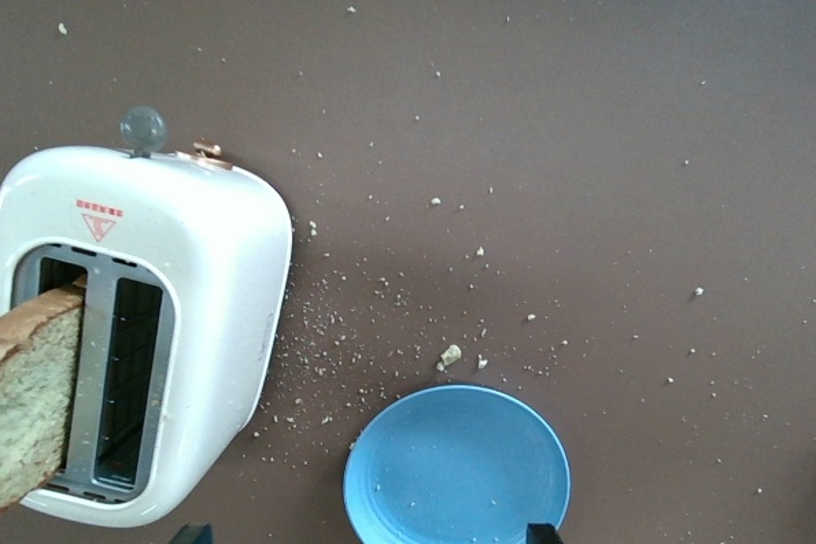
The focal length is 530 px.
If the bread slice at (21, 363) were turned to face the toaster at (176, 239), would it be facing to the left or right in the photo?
right
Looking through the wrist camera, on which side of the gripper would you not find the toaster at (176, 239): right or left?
right
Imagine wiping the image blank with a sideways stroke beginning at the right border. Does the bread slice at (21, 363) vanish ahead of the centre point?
no
